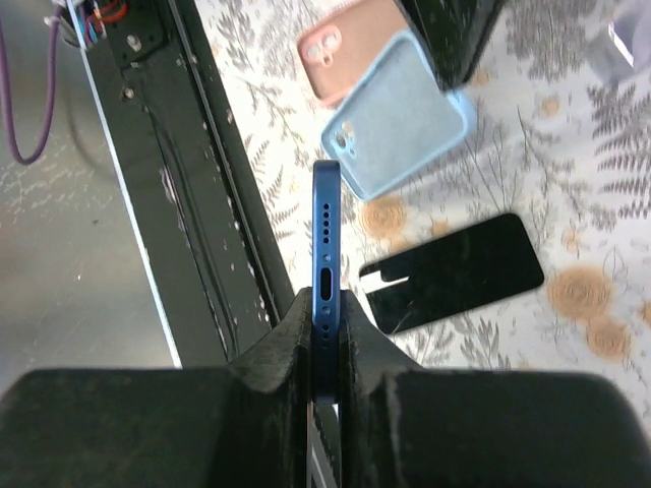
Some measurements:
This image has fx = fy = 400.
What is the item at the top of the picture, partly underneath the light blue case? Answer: A pink phone case
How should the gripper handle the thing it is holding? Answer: Grip it firmly but gently by its sides so it doesn't slip or get scratched.
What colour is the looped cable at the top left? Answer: Purple
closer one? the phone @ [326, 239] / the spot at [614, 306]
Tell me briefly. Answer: Should be the phone @ [326, 239].
